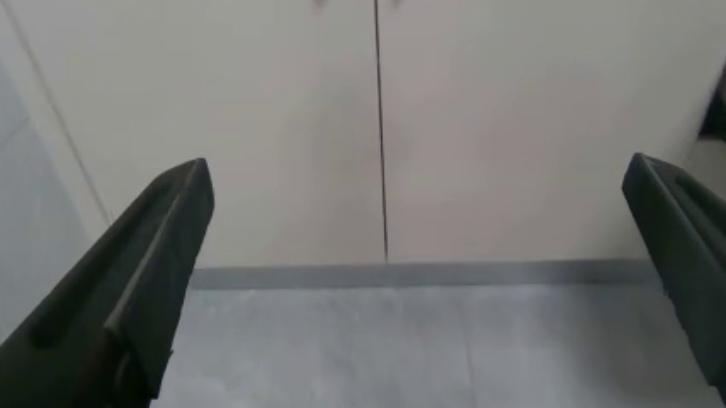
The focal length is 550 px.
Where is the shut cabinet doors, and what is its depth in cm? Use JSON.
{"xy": [553, 58], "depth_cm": 64.3}
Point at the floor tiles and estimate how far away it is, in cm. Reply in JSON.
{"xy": [400, 381], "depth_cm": 84.4}
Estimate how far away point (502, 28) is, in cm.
62.0
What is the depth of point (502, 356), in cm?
87.0
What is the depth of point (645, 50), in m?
0.64
